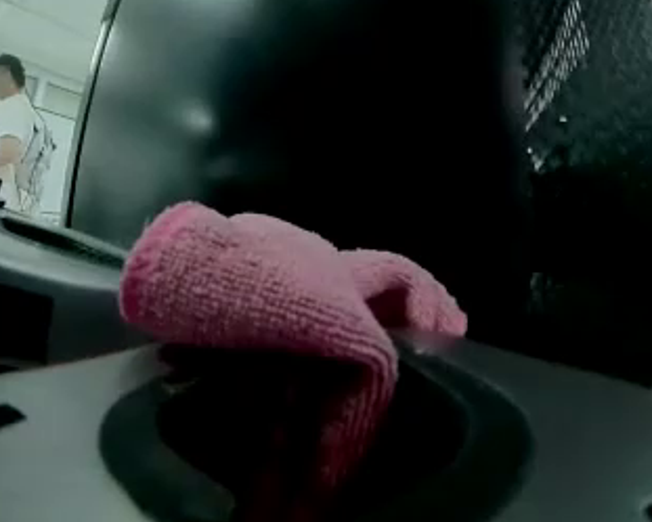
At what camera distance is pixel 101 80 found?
182mm

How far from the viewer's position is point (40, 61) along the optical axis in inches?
123.09

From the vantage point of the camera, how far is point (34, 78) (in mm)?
3303

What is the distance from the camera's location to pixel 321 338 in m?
0.07

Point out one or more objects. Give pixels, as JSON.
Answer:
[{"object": "pink cloth", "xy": [269, 288]}]

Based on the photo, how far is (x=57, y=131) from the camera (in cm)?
220.2
